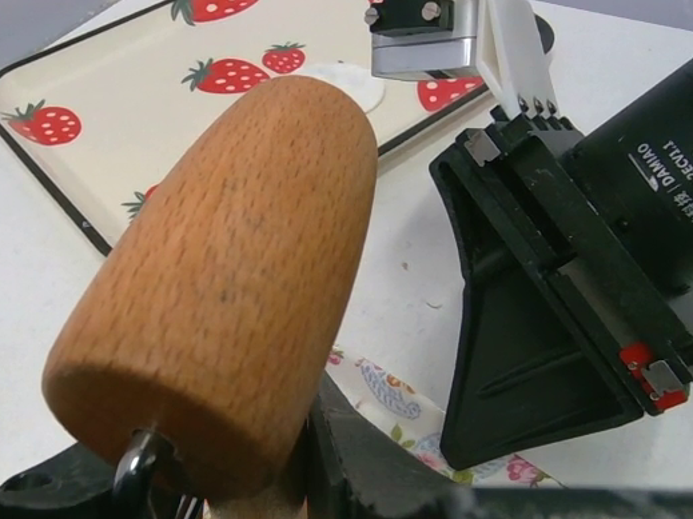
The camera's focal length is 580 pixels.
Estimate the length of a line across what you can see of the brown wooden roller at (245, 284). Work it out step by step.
Physical size ~ 3.1 cm
Edges: (125, 235), (339, 322)
Apparent size = sqrt((339 - 125)**2 + (322 - 235)**2) = 231 px
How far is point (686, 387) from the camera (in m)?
0.154
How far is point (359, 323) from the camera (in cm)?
28.2
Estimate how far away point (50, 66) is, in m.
0.438
